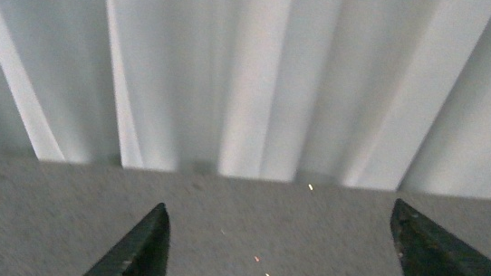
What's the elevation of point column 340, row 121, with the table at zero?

Roughly 14.1cm.

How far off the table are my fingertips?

Roughly 32.3cm.

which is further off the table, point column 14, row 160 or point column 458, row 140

Point column 458, row 140.

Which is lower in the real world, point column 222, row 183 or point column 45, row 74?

Point column 222, row 183.

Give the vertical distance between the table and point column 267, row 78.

Roughly 21.3cm.

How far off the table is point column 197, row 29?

Roughly 25.6cm.

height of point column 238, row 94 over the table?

Roughly 18.1cm.

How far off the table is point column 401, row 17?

Roughly 29.0cm.

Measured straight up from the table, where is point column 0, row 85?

Roughly 15.1cm.

